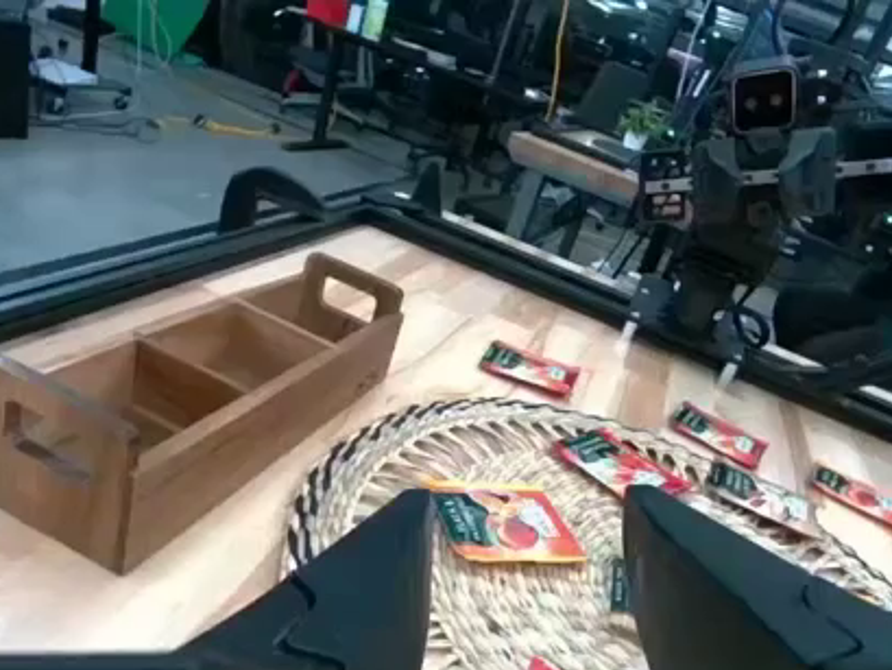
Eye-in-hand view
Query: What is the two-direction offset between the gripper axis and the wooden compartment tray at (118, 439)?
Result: 13.6 cm left / 4.4 cm down.
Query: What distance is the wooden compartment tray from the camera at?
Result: 25.2 cm.
